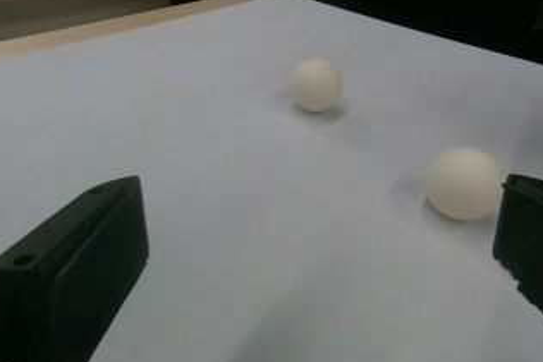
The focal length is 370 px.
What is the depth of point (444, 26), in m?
0.791
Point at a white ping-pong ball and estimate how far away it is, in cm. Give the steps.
Location: (464, 177)
Opposite edges: (464, 148), (464, 218)
Span in the image = 218 - 148 = 70 px
Actual span: about 3.7 cm
Depth = focal length * actual span / span in the image = 370 * 3.7 / 70 = 19.6 cm
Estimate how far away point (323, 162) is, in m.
0.244
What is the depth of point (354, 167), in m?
0.242
